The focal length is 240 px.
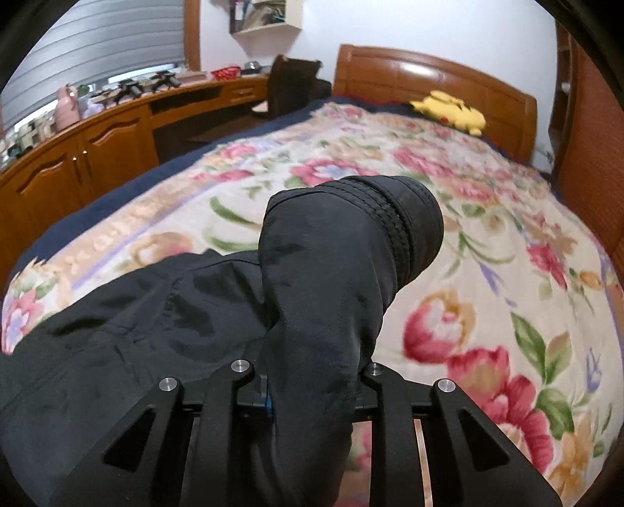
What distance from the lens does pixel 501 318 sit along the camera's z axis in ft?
0.767

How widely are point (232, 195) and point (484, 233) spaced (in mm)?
498

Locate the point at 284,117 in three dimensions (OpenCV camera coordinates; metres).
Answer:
(-0.094, -0.673, 1.010)

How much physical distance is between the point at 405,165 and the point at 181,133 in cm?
115.9

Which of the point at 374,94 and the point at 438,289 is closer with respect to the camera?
the point at 438,289

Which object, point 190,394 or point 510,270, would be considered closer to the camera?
point 190,394

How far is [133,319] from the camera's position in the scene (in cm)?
16.9

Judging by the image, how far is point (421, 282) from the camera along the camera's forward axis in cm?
28.4

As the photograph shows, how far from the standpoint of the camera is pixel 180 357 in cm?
15.0

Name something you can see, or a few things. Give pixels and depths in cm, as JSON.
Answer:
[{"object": "desk", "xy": [117, 129], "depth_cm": 68.8}]

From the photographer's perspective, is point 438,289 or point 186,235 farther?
point 186,235

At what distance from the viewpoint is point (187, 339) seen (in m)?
0.158

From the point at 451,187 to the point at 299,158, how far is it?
0.410m

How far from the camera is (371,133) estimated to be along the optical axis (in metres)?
0.864

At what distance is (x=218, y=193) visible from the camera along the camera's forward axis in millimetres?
443

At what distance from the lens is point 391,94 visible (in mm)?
1225

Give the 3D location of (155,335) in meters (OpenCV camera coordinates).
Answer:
(-0.120, 0.062, 0.160)

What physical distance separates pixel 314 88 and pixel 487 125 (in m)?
1.133
